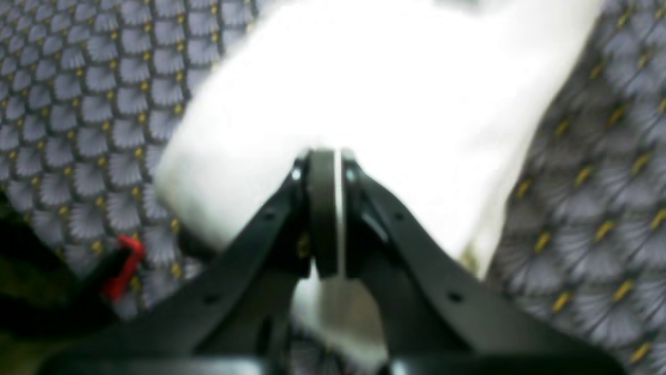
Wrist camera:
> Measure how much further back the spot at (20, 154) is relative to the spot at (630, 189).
approx. 7.6 centimetres
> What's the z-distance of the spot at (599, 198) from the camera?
approx. 15.3 centimetres
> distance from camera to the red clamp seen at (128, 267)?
approx. 18.3 centimetres
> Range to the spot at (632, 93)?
approx. 16.3 centimetres
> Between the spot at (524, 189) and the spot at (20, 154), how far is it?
approx. 33.7 centimetres
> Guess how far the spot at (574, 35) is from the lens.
approx. 16.3 centimetres
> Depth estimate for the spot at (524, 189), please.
approx. 16.0 centimetres
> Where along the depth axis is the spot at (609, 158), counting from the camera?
approx. 15.7 centimetres
